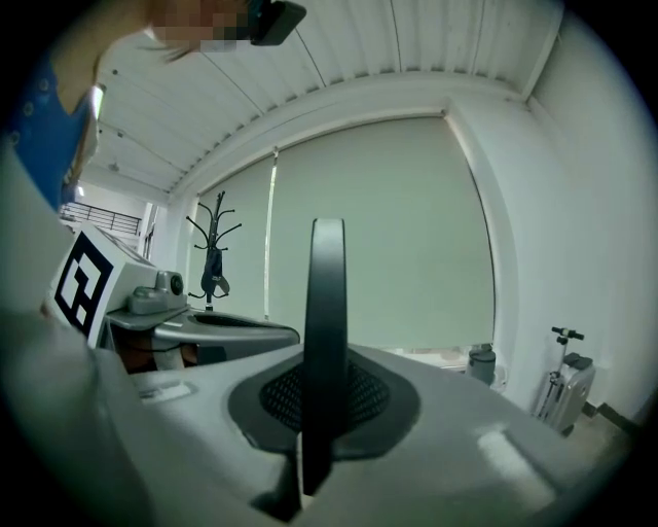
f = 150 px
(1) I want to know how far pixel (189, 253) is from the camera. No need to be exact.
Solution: 202 centimeters
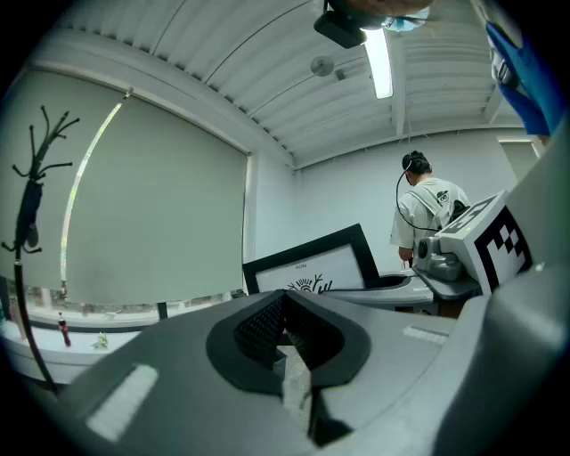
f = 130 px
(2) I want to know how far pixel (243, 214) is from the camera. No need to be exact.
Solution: 180 centimeters
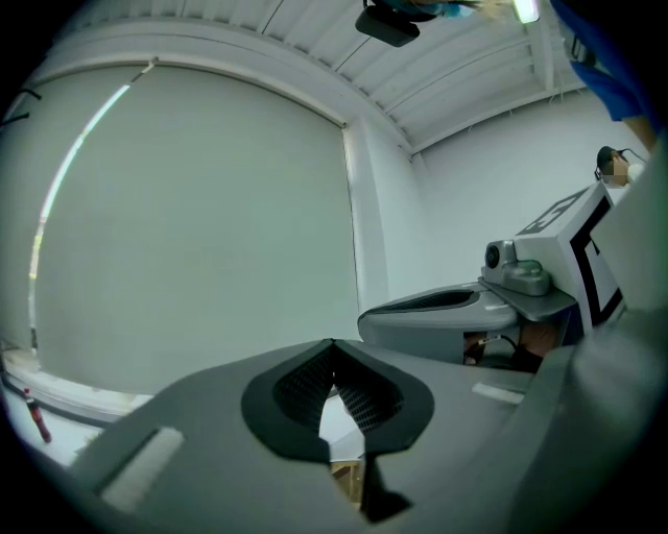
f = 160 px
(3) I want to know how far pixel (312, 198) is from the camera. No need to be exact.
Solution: 97 centimeters
